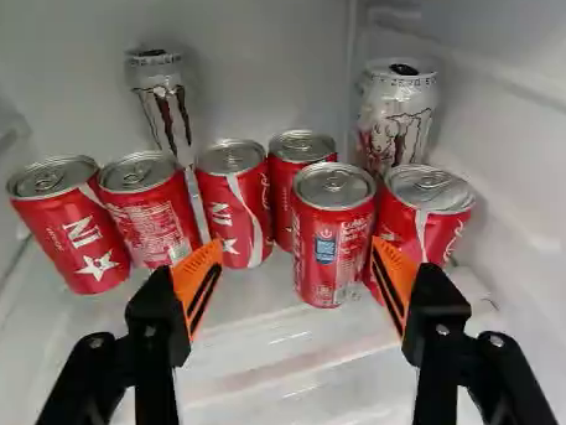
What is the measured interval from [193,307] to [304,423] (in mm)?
261

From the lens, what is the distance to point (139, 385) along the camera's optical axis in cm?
10.4

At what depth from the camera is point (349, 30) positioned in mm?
329

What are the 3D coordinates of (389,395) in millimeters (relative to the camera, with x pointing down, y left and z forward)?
(210, -123, 346)

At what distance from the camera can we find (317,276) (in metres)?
0.213

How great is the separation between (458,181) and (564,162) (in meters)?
0.055

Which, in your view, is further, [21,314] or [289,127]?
[289,127]

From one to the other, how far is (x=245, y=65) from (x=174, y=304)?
0.287m

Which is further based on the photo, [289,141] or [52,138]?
[52,138]

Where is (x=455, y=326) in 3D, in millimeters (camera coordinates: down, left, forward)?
(44, -67, 114)

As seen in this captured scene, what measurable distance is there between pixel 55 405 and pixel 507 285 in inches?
10.55

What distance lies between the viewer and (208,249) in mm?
178

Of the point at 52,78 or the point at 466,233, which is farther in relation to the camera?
the point at 52,78

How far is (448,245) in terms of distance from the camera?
0.187m

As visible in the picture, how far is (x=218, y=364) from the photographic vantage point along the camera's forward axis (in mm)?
206

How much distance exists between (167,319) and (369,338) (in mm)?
151

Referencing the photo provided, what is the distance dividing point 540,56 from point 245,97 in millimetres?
276

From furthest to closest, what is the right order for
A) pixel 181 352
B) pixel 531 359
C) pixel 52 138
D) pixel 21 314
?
1. pixel 52 138
2. pixel 21 314
3. pixel 531 359
4. pixel 181 352

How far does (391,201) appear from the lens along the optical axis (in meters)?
0.186

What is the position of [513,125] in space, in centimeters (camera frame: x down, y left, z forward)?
(-5.7, -15.1, 18.3)

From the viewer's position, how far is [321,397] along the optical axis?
0.344m

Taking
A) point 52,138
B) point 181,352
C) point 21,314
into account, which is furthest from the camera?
point 52,138

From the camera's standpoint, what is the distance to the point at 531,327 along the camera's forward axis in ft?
0.673
